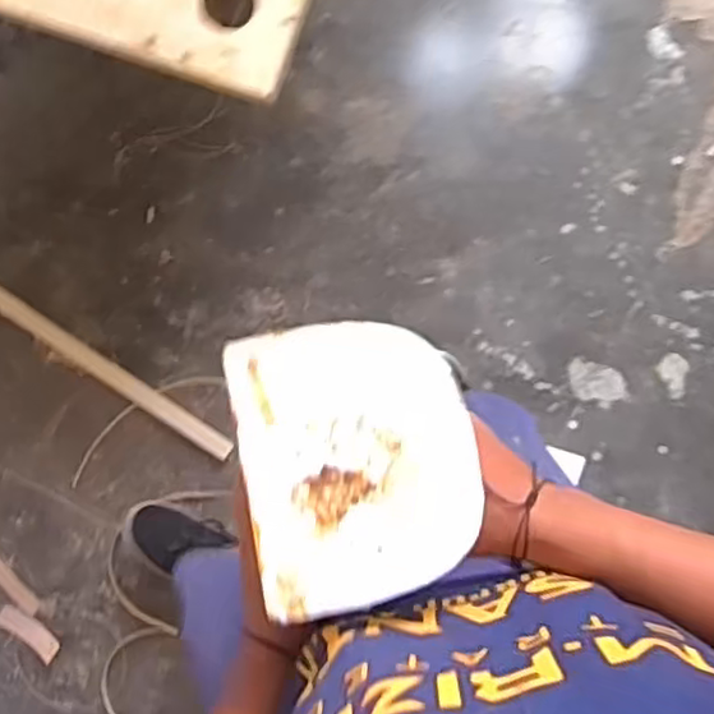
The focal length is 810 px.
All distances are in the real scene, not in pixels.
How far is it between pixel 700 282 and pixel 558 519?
1.02m

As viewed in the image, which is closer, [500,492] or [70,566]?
[500,492]

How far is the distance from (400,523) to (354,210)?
0.97 m

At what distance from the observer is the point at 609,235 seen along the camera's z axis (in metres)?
1.36

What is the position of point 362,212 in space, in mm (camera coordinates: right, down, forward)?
(4, -238, 1337)

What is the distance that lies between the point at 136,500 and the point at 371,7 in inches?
36.33

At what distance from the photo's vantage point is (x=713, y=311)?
4.510 feet

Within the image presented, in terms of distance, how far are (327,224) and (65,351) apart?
50.7 cm

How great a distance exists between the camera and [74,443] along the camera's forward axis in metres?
1.38

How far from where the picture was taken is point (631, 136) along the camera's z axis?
1.34m

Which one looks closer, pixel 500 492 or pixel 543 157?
pixel 500 492

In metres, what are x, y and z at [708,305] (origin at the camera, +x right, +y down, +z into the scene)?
(0.546, -0.082, 1.370)

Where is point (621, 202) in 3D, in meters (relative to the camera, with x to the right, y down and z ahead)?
(0.411, -0.246, 1.351)

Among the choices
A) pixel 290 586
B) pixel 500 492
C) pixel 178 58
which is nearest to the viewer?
pixel 290 586

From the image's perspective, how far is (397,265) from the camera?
1.35 m

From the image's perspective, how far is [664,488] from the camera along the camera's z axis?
141.0 centimetres

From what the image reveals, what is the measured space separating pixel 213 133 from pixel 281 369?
0.99 meters

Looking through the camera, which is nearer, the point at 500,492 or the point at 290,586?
the point at 290,586

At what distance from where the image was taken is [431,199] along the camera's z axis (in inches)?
52.57

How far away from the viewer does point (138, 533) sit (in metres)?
1.33

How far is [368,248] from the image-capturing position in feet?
4.42

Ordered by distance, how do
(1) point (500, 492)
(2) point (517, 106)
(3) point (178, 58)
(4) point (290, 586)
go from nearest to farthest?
1. (4) point (290, 586)
2. (1) point (500, 492)
3. (3) point (178, 58)
4. (2) point (517, 106)

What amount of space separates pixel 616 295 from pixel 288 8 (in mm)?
759
